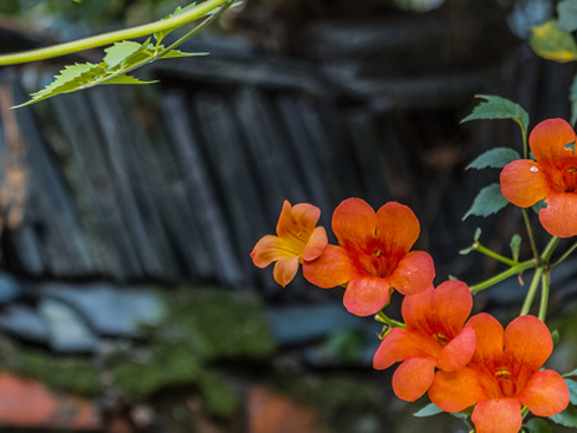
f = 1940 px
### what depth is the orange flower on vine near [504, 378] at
100.2 centimetres.

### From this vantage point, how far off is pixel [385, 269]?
103.2 centimetres.

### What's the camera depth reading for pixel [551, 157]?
102.9 centimetres.

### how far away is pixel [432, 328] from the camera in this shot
101.5 centimetres.

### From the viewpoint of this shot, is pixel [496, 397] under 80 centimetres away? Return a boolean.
False

